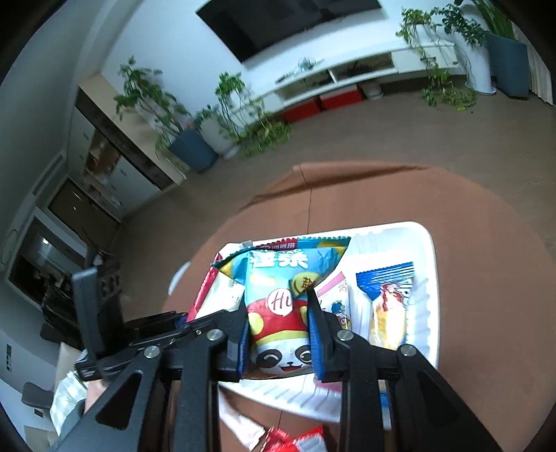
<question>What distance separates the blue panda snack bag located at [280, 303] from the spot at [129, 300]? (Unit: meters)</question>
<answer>2.4 metres</answer>
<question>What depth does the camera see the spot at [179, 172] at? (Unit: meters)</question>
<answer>2.7 metres</answer>
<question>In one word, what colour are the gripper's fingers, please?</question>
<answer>Black</answer>
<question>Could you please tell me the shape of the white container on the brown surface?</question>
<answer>Rectangular with rounded corners</answer>
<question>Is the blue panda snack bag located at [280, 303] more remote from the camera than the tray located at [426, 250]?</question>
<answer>no</answer>
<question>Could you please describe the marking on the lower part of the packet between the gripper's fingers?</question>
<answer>It has a colourful cartoon face printed on it.</answer>
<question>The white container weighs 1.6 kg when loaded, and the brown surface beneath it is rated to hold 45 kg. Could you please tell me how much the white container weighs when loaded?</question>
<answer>1.6 kg</answer>
